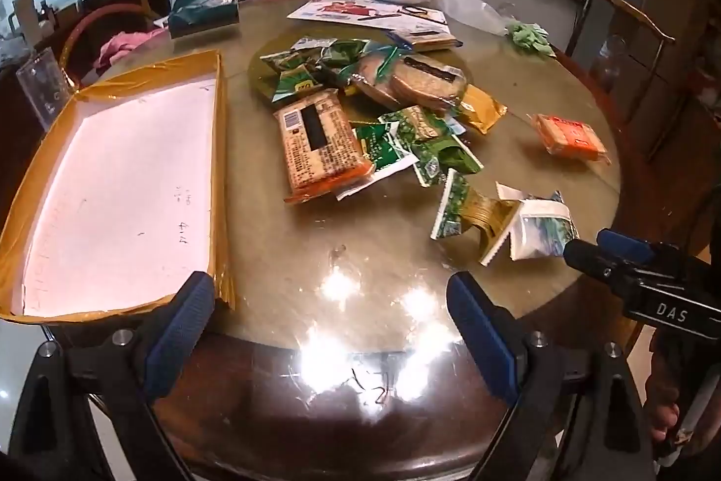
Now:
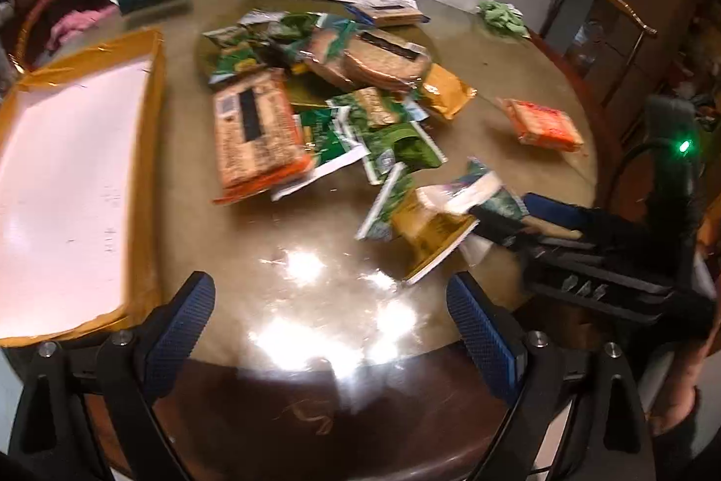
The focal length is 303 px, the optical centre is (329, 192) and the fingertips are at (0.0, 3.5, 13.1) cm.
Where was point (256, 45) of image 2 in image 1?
[311, 68]
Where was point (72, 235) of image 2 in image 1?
[141, 229]
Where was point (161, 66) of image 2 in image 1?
[224, 85]
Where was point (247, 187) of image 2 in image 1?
[316, 187]
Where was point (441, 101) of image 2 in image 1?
[477, 117]
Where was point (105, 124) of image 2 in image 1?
[169, 134]
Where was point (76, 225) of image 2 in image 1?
[146, 220]
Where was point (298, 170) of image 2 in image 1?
[360, 173]
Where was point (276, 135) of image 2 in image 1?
[339, 144]
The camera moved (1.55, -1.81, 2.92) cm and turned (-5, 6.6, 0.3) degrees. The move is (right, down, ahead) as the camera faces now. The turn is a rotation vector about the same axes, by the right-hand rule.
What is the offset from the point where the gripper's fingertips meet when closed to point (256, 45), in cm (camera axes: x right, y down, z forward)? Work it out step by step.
Same point in image 1: (311, 68)
Lens distortion: too large to triangulate
Depth ~ 25.9 cm
Right of the camera ~ -7.0 cm
Down from the camera ~ -14.1 cm
From the fingertips = (right, down, depth) - fingertips = (-7.0, -14.1, 25.9) - (0.0, 3.5, 13.1) = (-7.0, -17.6, 12.8) cm
If I closed now, would that point be between the fingertips? no
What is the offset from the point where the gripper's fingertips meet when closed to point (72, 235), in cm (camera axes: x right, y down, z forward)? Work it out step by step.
Same point in image 1: (141, 229)
Lens distortion: too large to triangulate
Depth ~ 15.8 cm
Right of the camera ~ -18.6 cm
Down from the camera ~ 3.1 cm
From the fingertips = (right, down, depth) - fingertips = (-18.6, 3.1, 15.8) - (0.0, 3.5, 13.1) = (-18.6, -0.4, 2.7) cm
If I closed now, would that point be between the fingertips? no
